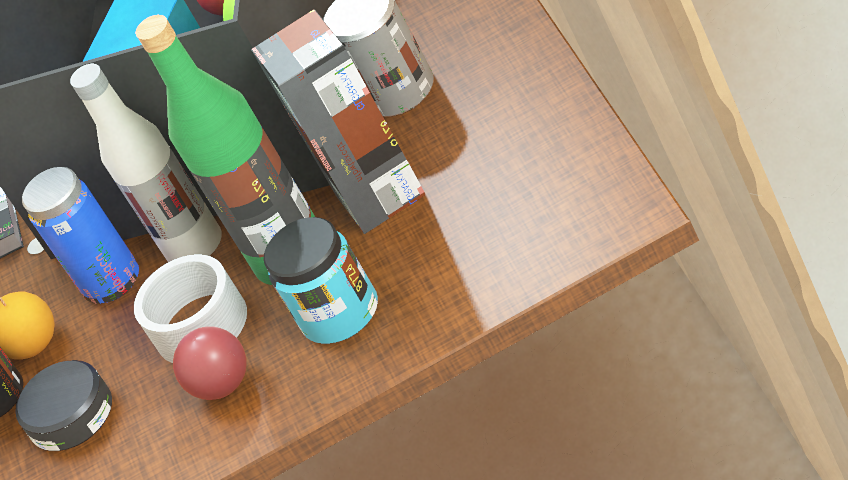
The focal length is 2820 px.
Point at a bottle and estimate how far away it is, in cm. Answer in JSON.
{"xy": [147, 171], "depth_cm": 259.8}
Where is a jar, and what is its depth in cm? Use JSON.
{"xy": [80, 235], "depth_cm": 262.4}
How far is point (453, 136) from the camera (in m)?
2.663
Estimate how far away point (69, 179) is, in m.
2.614
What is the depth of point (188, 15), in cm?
283.6
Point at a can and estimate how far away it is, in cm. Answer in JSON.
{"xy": [382, 52], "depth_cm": 265.7}
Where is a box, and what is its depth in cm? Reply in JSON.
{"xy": [338, 120], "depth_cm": 253.3}
